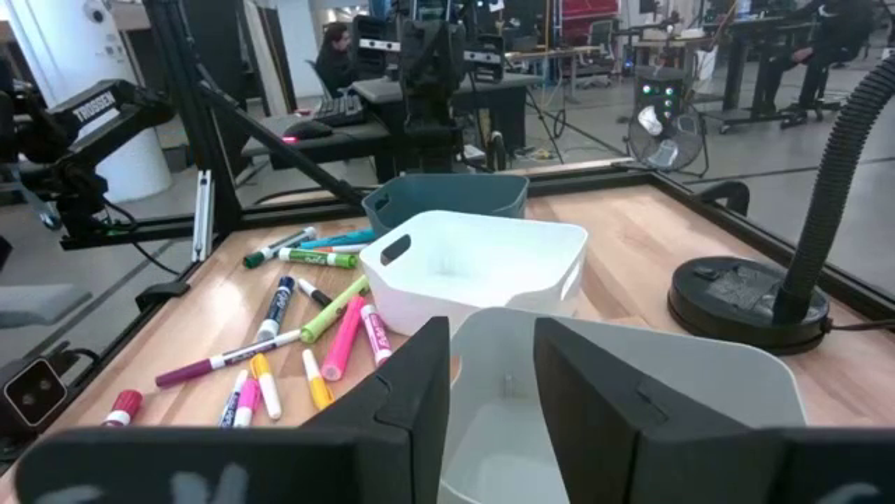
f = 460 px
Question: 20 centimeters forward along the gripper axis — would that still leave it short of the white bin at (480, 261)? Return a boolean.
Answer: true

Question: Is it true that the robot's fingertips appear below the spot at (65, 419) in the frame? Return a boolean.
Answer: false

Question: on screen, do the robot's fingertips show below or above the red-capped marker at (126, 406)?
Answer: above

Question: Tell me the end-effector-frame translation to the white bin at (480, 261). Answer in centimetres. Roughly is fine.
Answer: 2 centimeters right, 13 centimeters down, 38 centimeters forward

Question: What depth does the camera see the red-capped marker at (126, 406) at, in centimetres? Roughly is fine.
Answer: about 37 centimeters

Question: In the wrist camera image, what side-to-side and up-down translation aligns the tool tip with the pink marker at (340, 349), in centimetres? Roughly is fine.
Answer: 11 centimeters left, 17 centimeters down

